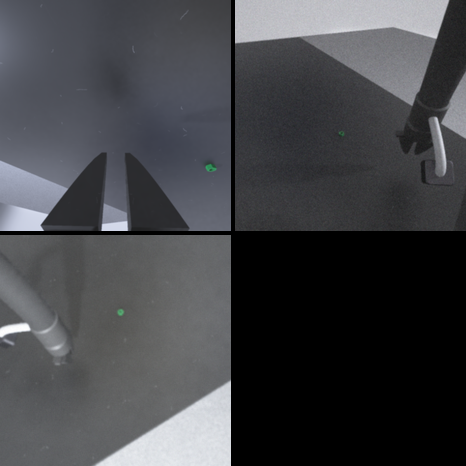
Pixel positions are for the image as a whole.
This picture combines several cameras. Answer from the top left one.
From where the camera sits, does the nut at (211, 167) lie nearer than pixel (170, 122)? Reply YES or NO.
NO
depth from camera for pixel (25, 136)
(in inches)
roughly 7.0 in
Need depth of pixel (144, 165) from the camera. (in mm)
roughly 224 mm
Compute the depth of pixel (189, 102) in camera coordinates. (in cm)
roughly 13.5 cm
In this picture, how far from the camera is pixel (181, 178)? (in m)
roughly 0.257 m
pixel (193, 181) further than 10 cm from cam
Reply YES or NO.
YES
